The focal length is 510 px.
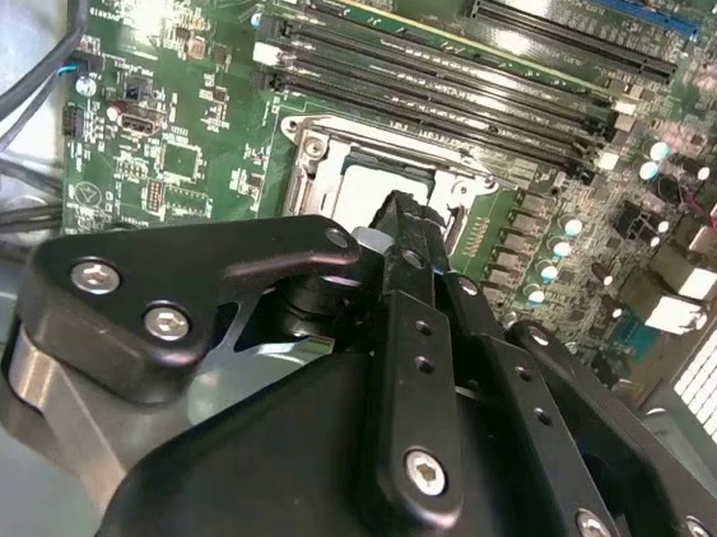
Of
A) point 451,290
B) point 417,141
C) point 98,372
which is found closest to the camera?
point 98,372

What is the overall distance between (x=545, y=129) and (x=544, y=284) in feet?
0.269

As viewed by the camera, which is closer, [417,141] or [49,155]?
[417,141]

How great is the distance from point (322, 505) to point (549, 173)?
20.6 centimetres

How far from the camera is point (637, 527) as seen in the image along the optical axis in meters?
0.084

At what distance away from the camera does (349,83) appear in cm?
21.0

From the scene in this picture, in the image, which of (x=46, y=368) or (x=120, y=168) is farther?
(x=120, y=168)

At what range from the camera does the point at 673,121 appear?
218 millimetres

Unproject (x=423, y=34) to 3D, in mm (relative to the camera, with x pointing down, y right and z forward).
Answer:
(-84, 23, 177)

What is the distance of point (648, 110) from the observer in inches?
8.49

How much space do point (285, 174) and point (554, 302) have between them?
15.4 cm

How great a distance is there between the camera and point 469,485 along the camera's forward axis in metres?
0.073

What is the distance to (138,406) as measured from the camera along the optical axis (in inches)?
2.70

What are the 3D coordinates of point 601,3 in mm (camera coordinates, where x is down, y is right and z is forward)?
(-105, 96, 192)

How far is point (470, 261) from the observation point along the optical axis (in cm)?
25.4

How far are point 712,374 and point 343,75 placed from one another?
8.37 inches

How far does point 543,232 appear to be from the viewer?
0.245m

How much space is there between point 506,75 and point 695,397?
0.566 ft

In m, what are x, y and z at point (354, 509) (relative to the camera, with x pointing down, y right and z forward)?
(0.029, 0.000, 0.062)

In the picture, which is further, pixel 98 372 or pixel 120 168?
pixel 120 168

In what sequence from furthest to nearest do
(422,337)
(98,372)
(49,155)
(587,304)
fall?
(587,304)
(49,155)
(422,337)
(98,372)

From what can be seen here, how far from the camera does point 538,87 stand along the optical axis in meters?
0.209

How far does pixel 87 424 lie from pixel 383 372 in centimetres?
4.1
